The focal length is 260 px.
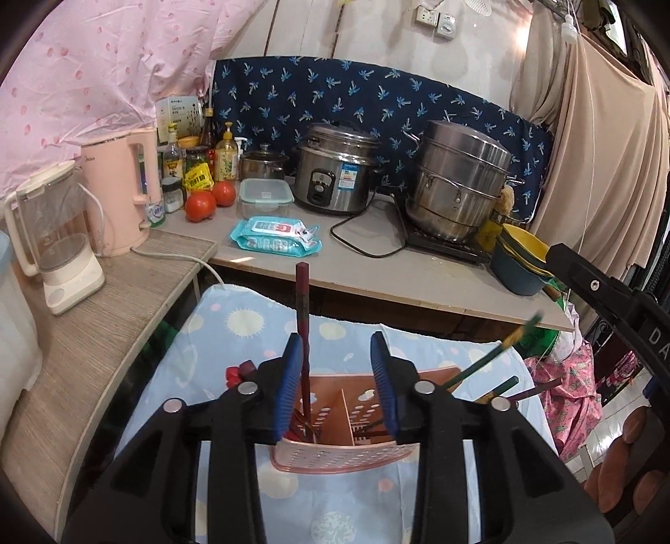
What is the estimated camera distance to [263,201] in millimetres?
617

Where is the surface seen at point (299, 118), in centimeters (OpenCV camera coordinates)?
(-13.9, -58.9, 85.8)

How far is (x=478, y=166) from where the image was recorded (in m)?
0.543

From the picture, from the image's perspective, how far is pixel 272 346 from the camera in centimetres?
37.5

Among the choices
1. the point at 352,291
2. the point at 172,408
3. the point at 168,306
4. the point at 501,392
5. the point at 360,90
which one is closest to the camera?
the point at 172,408

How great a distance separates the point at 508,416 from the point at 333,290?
492 mm

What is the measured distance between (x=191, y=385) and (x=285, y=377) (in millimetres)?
290

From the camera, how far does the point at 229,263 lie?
0.504 m

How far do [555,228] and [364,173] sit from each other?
880mm

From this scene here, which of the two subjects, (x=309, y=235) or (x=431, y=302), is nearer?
(x=431, y=302)

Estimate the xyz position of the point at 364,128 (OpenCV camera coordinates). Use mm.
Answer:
(105, -534, 853)

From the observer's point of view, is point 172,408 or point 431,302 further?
point 431,302

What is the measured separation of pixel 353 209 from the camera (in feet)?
2.540

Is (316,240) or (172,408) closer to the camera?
(172,408)

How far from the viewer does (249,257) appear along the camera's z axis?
0.526 metres

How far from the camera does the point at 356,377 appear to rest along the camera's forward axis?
0.691 feet

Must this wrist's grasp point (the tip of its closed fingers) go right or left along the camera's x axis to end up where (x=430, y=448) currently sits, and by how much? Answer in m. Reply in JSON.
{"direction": "right", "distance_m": 0.024}

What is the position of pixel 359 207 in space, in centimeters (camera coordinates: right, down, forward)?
(7.2, -20.0, 78.6)

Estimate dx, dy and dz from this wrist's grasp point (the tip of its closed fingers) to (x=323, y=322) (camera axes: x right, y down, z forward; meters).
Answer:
(-0.021, 0.055, 0.311)

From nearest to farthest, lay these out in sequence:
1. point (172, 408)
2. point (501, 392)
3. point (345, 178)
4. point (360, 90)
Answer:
1. point (172, 408)
2. point (501, 392)
3. point (345, 178)
4. point (360, 90)

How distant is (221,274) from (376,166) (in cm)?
53.1

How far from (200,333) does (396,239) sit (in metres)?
0.578

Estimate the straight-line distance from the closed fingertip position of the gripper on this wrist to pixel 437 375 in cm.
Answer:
16.4

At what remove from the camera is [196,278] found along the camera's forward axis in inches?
19.73

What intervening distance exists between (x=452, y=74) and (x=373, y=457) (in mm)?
1234

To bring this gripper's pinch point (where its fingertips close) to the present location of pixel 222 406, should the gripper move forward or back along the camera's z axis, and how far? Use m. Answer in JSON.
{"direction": "back", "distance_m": 0.066}

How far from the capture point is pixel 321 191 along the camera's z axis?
0.705 m
